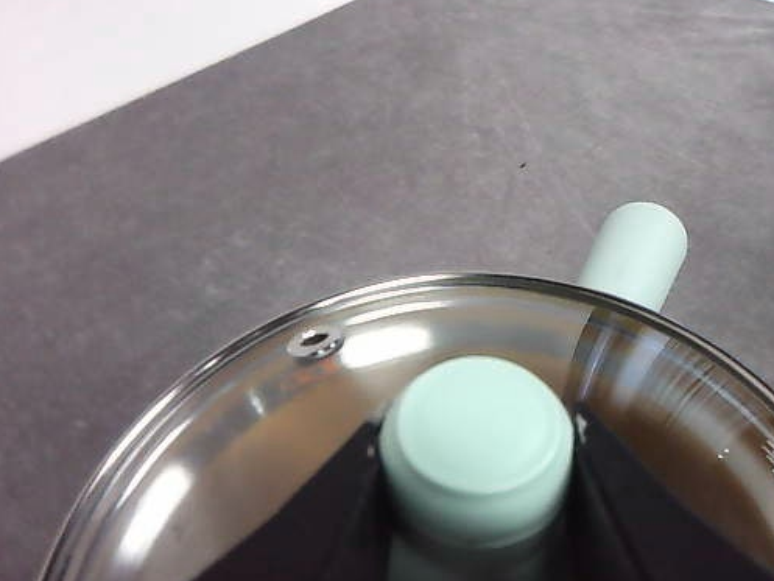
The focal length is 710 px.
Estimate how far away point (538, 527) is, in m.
0.105
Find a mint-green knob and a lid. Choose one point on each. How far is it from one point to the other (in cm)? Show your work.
Mint-green knob: at (475, 436), depth ≈ 10.8 cm
Lid: at (246, 426), depth ≈ 16.2 cm
Difference across the image ≈ 5.3 cm
Depth difference = 16.2 - 10.8 = 5.4 cm
Straight-line distance = √(difference across the image² + depth difference²) = √(5.3² + 5.4²) = 7.6 cm
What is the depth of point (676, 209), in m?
0.453
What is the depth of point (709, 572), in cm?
7.3
